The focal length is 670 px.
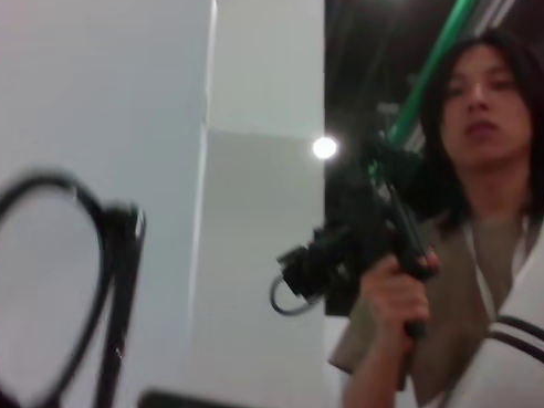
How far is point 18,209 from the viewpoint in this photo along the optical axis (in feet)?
2.69

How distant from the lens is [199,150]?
0.87 m

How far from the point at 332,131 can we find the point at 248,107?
2876mm

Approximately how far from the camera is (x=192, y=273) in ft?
2.66

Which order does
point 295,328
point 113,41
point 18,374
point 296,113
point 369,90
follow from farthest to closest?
point 369,90 → point 296,113 → point 295,328 → point 113,41 → point 18,374

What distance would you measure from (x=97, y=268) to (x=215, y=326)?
2.939ft

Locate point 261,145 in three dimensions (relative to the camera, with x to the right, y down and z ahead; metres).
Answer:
(-0.030, -0.171, 1.952)

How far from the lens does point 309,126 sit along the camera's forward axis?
2.03 metres

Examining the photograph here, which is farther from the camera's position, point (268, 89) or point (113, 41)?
point (268, 89)

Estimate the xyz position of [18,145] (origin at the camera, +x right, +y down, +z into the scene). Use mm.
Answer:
(-324, -75, 852)

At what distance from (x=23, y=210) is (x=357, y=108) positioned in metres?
3.87

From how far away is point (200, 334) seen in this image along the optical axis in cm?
165.4

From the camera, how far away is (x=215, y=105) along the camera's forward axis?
2027 millimetres

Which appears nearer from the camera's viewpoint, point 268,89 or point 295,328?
point 295,328

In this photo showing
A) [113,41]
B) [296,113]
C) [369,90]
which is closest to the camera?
[113,41]

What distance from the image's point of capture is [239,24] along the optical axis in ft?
7.15

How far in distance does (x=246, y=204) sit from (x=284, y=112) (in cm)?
35.7

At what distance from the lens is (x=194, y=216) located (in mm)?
833

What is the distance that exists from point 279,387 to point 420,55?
113.60 inches

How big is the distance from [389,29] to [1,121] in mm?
3319

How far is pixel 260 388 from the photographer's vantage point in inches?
61.27

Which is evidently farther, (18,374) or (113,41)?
(113,41)

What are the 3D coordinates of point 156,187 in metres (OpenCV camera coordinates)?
(-0.146, -0.021, 0.844)
